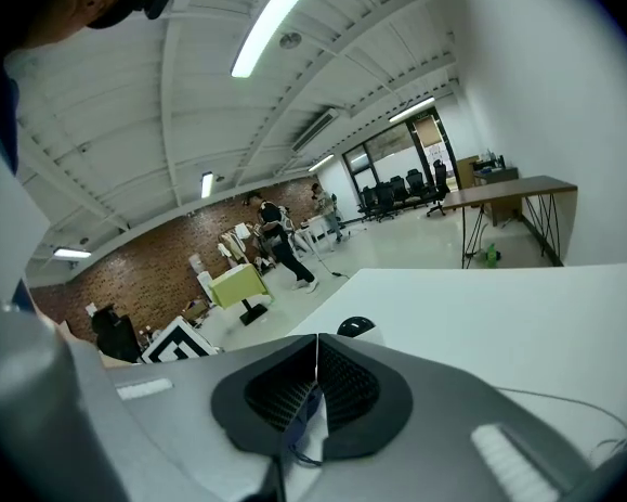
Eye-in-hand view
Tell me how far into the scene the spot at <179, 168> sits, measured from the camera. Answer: 7.8 feet
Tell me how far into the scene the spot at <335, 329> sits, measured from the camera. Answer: 1.2 feet
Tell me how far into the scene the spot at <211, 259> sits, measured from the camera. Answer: 13.1 feet
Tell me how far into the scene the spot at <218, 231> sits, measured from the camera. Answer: 13.6 feet
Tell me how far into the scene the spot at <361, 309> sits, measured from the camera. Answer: 1.3 feet
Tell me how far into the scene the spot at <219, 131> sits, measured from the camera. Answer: 7.1 feet
